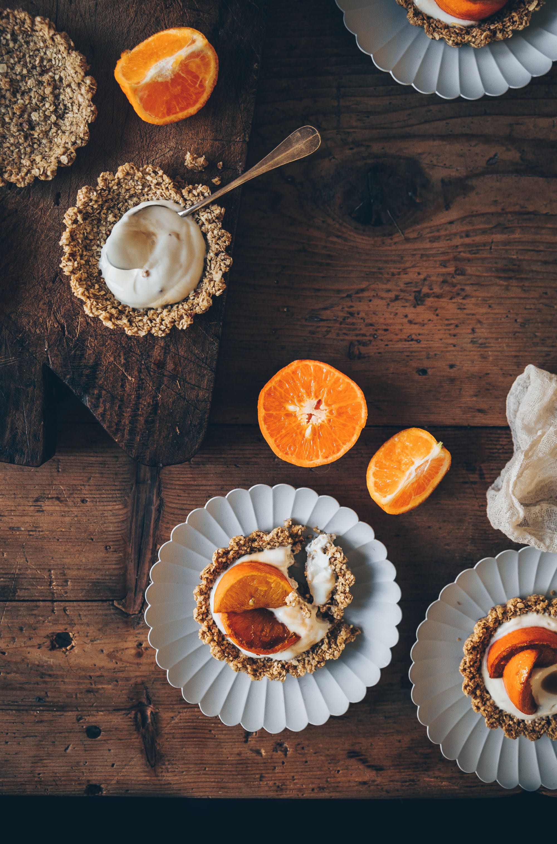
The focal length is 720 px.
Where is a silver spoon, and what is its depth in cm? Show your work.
Pixel: (268, 163)
Opposite edges: (179, 215), (317, 133)
Span in the image = sqrt((317 - 179)^2 + (215 - 133)^2) = 161 px
Actual span: about 9.4 cm
Depth = focal length * actual span / span in the image = 720 * 9.4 / 161 = 42.0 cm
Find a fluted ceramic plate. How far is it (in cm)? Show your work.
Pixel: (239, 686)
Opposite edges: (153, 582), (393, 643)
Span in the image = sqrt((393 - 153)^2 + (643 - 582)^2) = 248 px
Actual span: about 14.7 cm
Depth = focal length * actual span / span in the image = 720 * 14.7 / 248 = 42.7 cm
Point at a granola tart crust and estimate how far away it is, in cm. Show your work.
Pixel: (99, 229)
Opposite edges: (82, 188), (200, 313)
Span in the image = sqrt((200 - 82)^2 + (313 - 188)^2) = 172 px
Actual span: about 9.8 cm
Depth = focal length * actual span / span in the image = 720 * 9.8 / 172 = 41.0 cm
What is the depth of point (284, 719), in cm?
42.7
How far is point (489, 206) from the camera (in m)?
0.457
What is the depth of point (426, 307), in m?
0.458
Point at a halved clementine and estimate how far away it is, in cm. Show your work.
Pixel: (310, 413)
Opposite edges: (257, 408), (366, 418)
Span in the image = sqrt((366 - 257)^2 + (418 - 408)^2) = 109 px
Actual span: about 6.5 cm
Depth = focal length * actual span / span in the image = 720 * 6.5 / 109 = 42.9 cm
